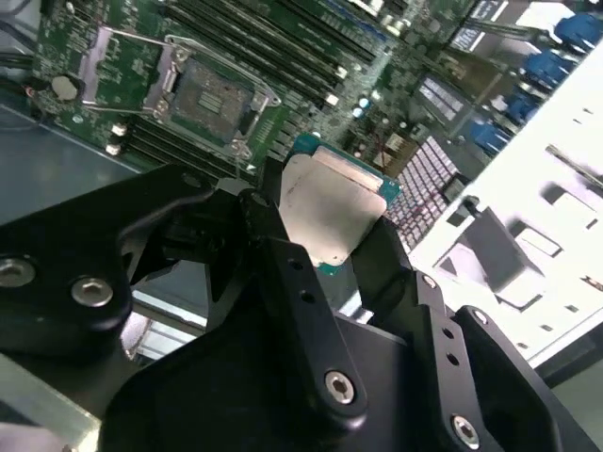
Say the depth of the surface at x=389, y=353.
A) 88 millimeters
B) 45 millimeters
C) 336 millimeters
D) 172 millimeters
A) 88 millimeters
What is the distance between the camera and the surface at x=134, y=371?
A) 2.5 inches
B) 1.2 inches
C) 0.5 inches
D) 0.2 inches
A) 2.5 inches
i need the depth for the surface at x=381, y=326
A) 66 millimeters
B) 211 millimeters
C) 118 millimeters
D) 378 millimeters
C) 118 millimeters
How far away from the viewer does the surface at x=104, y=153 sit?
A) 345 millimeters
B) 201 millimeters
A) 345 millimeters
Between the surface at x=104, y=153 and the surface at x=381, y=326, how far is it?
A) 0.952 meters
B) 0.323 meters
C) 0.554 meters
B) 0.323 meters
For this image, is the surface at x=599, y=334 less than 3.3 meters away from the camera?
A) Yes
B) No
A) Yes
